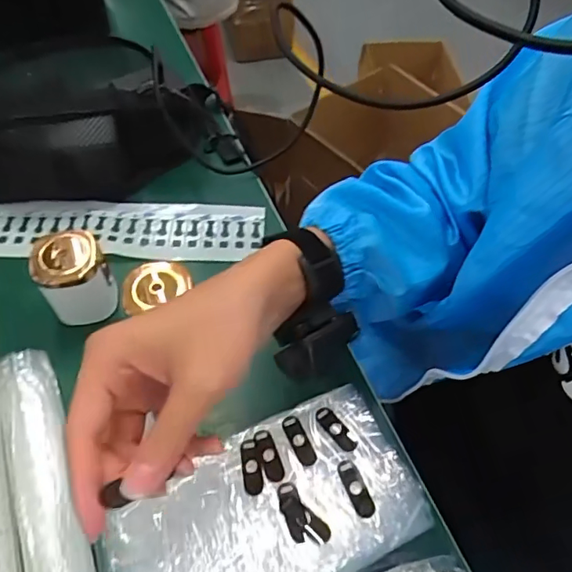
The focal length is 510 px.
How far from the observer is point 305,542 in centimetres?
35.3

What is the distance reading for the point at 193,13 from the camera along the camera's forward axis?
4.243 ft

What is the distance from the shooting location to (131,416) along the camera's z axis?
0.297 m

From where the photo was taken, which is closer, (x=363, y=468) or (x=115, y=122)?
(x=363, y=468)

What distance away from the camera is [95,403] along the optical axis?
0.855 ft

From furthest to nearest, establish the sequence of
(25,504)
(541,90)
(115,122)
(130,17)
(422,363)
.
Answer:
1. (130,17)
2. (115,122)
3. (422,363)
4. (25,504)
5. (541,90)

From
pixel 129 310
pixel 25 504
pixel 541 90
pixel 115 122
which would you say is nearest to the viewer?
pixel 541 90

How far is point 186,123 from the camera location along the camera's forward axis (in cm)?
58.3

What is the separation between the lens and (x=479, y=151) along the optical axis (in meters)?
0.369

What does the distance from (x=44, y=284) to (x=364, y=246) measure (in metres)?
0.263

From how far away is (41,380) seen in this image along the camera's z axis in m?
0.407

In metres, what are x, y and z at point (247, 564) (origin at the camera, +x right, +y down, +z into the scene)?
(-0.026, 0.188, 0.345)

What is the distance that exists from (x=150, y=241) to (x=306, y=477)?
0.948ft

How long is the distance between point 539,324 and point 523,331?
0.037 ft

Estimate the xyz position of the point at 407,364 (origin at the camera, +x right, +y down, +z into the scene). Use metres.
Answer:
(0.120, 0.078, 0.507)

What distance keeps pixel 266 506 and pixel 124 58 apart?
0.543 meters

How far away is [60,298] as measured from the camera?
0.464 m

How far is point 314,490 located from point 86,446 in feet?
0.584

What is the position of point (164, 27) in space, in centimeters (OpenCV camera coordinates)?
(-19.4, -41.2, 81.9)

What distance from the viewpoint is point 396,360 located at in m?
0.525

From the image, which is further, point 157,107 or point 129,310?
point 157,107

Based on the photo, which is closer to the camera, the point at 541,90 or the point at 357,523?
the point at 541,90

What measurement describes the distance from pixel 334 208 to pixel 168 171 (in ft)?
0.996
